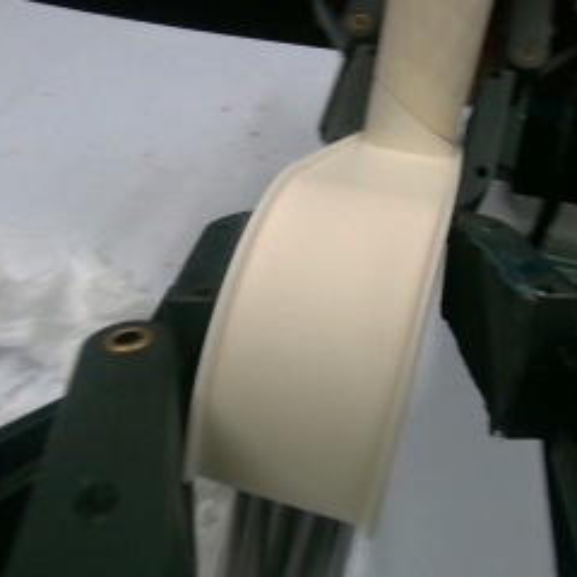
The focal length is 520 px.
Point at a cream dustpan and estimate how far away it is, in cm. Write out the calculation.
Pixel: (313, 332)
Opposite edges: (250, 220), (437, 265)
Span in pixels = √((437 − 250)² + (265 − 220)²) = 192 px
Physical span ≈ 3.3 cm
Depth = focal length × physical span / span in pixels = 520 × 3.3 / 192 = 8.9 cm
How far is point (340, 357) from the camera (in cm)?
8.1
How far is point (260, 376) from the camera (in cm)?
8.1
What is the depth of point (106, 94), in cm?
37.7
